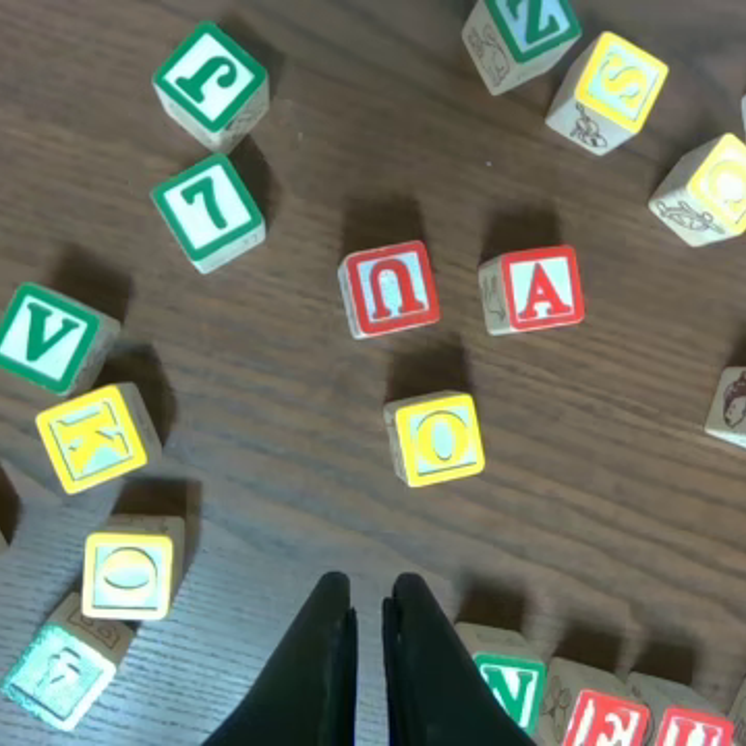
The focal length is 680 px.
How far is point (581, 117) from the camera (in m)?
0.262
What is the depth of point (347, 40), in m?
0.271
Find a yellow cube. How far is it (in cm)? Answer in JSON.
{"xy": [432, 421], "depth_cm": 24.6}
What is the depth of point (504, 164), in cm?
27.9
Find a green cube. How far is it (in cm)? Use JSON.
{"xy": [206, 206], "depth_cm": 23.5}
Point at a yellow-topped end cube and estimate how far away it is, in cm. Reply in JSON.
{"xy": [620, 81], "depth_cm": 25.3}
